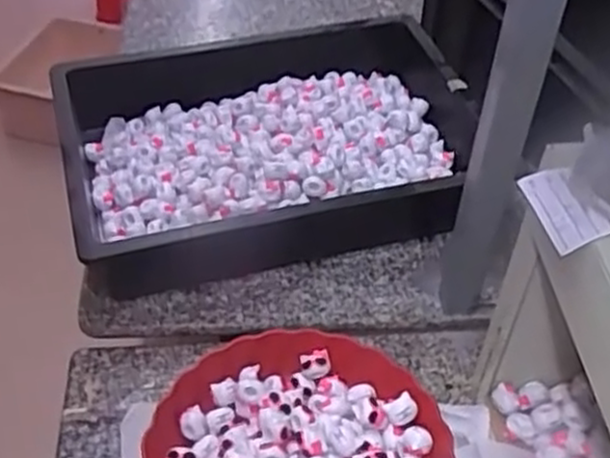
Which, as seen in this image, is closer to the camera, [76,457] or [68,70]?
[76,457]

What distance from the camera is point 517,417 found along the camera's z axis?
0.66 metres

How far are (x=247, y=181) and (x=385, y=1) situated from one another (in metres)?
0.54

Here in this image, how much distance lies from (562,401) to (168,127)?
531 millimetres

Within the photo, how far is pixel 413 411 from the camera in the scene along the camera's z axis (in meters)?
0.65

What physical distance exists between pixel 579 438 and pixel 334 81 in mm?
530

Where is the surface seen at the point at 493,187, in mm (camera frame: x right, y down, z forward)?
(161, -35, 667)

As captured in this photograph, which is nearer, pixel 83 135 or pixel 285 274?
pixel 285 274

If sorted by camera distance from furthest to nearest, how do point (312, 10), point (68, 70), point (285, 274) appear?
point (312, 10) → point (68, 70) → point (285, 274)

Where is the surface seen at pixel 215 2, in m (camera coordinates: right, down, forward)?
(-0.146, -0.364, 1.241)

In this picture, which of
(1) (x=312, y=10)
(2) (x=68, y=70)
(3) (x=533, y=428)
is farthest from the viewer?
(1) (x=312, y=10)

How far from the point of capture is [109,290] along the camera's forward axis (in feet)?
2.51

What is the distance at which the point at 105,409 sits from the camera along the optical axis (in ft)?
2.25

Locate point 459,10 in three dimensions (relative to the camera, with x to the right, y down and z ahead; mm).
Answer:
(191, -273, 973)

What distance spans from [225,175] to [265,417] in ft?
0.99

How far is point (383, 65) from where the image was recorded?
3.354 feet

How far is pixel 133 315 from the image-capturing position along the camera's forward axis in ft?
2.49

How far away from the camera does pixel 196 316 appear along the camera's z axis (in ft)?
2.50

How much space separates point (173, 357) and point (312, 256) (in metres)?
0.18

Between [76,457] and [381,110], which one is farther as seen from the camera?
[381,110]

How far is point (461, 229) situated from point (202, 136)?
0.33 m

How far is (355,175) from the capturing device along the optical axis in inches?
32.93

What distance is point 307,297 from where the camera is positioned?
783mm
